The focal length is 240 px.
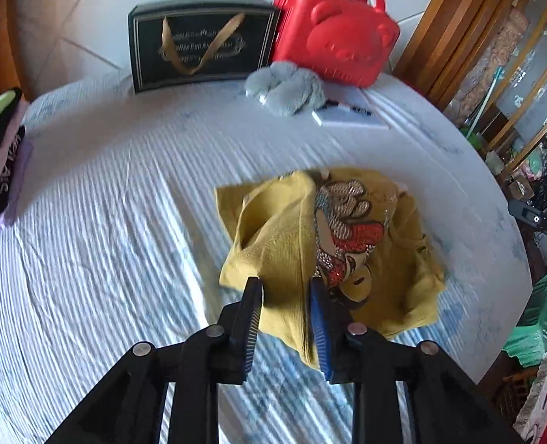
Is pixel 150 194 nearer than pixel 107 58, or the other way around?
pixel 150 194

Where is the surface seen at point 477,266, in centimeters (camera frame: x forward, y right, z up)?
(32.9, 38.1, -8.4)

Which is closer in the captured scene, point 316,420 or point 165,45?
point 316,420

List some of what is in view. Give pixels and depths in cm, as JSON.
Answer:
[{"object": "dark gift box", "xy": [203, 45], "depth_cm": 34.7}, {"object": "white booklet", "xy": [349, 114], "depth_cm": 46.2}, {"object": "red bear-faced case", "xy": [337, 37], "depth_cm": 37.5}, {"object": "striped white bedspread", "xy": [108, 210], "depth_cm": 25.5}]

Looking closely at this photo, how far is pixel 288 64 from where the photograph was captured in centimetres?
38.6

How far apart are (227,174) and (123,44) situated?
658 mm

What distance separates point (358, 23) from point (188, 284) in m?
0.553

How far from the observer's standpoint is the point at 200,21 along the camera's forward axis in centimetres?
30.1

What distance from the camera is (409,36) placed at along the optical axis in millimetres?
685

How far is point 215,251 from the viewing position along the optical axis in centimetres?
26.0

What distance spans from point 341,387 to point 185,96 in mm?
515

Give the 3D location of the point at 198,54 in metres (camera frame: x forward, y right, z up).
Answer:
(0.360, -0.143, 0.313)

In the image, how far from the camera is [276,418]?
18.0 cm

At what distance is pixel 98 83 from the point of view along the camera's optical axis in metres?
0.389

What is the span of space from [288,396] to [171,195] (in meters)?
0.265

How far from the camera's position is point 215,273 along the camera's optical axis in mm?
247

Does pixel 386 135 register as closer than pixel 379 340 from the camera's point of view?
No

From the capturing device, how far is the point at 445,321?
0.864 feet
